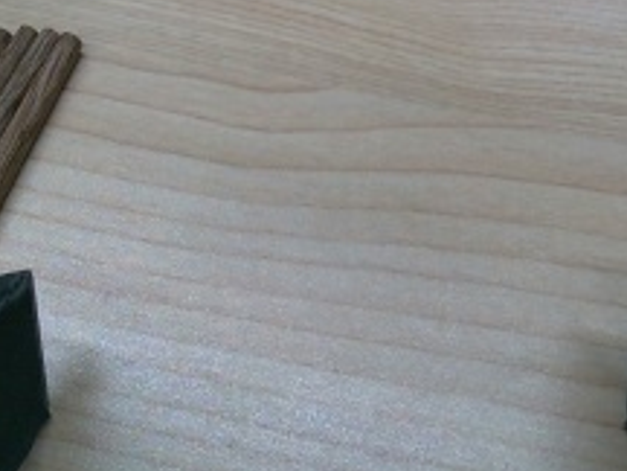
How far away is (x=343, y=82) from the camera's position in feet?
0.424

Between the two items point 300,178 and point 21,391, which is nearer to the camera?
point 21,391

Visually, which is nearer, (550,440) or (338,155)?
(550,440)

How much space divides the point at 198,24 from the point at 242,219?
49mm

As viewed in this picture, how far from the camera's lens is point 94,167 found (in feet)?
0.383

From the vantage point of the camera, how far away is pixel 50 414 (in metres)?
0.093

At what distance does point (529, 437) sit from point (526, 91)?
69 millimetres

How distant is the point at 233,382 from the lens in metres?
0.098

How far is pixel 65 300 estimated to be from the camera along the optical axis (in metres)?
0.104

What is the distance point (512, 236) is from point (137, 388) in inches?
2.72

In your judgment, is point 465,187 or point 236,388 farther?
point 465,187

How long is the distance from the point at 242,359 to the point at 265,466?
1.7cm

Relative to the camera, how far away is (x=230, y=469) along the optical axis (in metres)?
0.092

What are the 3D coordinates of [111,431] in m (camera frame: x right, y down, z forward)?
(-0.031, 0.030, 0.094)

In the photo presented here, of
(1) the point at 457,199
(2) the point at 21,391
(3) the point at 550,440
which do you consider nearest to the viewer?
(2) the point at 21,391

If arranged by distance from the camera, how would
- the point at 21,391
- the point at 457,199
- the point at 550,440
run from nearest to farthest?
the point at 21,391 < the point at 550,440 < the point at 457,199

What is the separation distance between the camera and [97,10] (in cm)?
13.7

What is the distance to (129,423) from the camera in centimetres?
9.5

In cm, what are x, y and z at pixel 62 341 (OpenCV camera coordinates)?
(-4.1, 1.7, 10.0)

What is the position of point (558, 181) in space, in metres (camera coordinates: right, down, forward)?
(0.045, -0.010, 0.120)

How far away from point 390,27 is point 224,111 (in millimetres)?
41

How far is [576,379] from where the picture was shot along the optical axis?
0.333ft

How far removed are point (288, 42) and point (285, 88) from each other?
0.50 inches
